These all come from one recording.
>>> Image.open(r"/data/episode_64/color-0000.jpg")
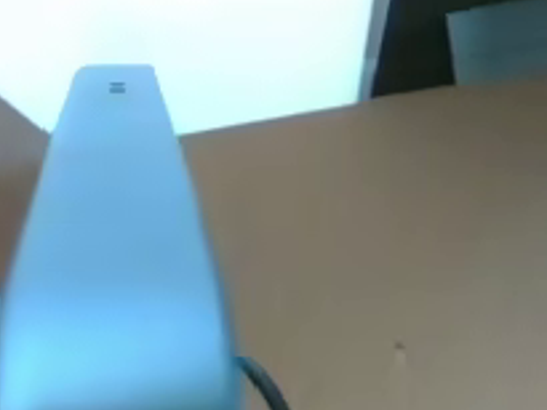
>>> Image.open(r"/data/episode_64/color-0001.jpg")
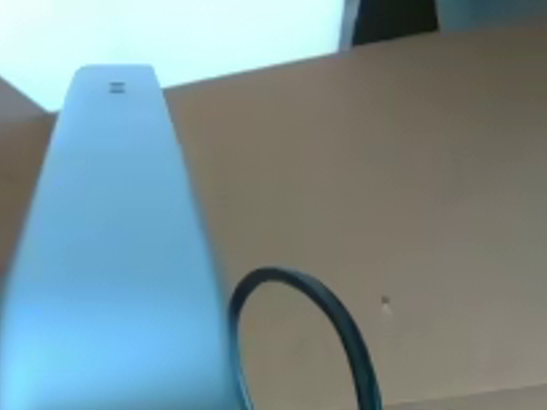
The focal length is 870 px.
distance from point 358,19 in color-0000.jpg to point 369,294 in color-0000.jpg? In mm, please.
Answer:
Roughly 350 millimetres
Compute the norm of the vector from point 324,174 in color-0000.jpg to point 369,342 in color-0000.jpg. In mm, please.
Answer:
Roughly 211 millimetres
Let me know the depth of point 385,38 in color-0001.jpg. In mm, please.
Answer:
Roughly 1091 millimetres
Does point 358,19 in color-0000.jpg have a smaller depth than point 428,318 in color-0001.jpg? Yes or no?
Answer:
Yes
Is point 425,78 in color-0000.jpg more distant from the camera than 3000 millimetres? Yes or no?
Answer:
No
